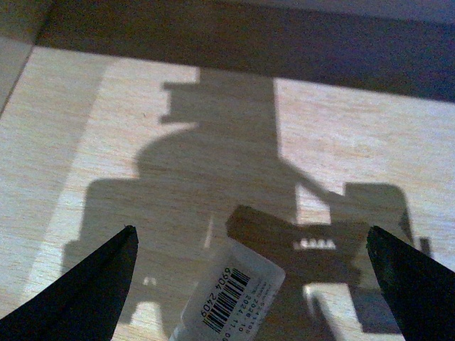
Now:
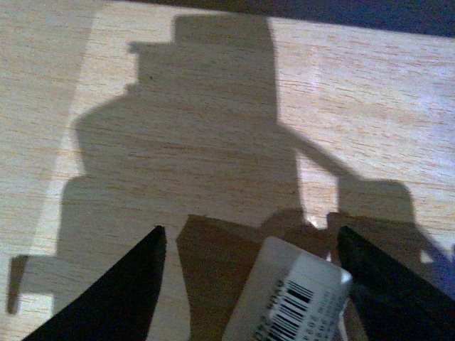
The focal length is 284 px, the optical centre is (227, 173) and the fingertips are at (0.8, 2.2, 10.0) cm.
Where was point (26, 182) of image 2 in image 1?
[43, 192]
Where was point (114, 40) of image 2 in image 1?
[119, 86]
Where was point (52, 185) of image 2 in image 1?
[63, 195]
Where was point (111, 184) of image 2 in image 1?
[107, 195]
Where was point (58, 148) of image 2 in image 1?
[70, 166]
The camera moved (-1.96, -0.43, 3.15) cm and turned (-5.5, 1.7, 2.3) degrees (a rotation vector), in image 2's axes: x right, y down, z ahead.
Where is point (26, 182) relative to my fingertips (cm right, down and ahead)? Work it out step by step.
Match in image 1: (43, 192)
Lens distortion: small
Corrected for the turn = (43, 192) rotated by (5.5, -1.7, -2.3) degrees = (32, 172)
Shift in y = 172 - 182 = -10 px
Pixels from centre = 172 - 173 = -1 px
Depth = (focal length * move down - pixels from centre * move ahead) / shift = (284 * (-0.43) - (-1) * 3.15) / (-10) = (-122.12 - (-3.15)) / (-10) = -118.97 / (-10) = 11.9 cm
Right of the camera = (x - centre x) * depth / focal length = (26 - 227) * 11.9 / 284 = -8.4 cm
Down from the camera = (y - centre y) * depth / focal length = (182 - 173) * 11.9 / 284 = 0.4 cm
From the fingertips = (right, down, depth) - fingertips = (-8.4, 0.4, 11.9) - (0.8, 2.2, 10.0) = (-9.2, -1.8, 1.9) cm
Between the fingers? no
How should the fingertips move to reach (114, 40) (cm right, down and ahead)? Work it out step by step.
Match in image 1: (119, 86)
Lens distortion: small
Corrected for the turn = (119, 86) rotated by (5.5, -1.7, -2.3) degrees = (101, 59)
Shift in y = 59 - 40 = 19 px
Pixels from centre = 59 - 173 = -114 px
Depth = (focal length * move down - pixels from centre * move ahead) / shift = (284 * (-0.43) - (-114) * 3.15) / 19 = (-122.12 - (-359.1)) / 19 = 236.98 / 19 = 12.5 cm
Right of the camera = (x - centre x) * depth / focal length = (114 - 227) * 12.5 / 284 = -5.0 cm
Down from the camera = (y - centre y) * depth / focal length = (40 - 173) * 12.5 / 284 = -5.9 cm
From the fingertips = (right, down, depth) - fingertips = (-5.0, -5.9, 12.5) - (0.8, 2.2, 10.0) = (-5.8, -8.1, 2.5) cm
Between the fingers? no
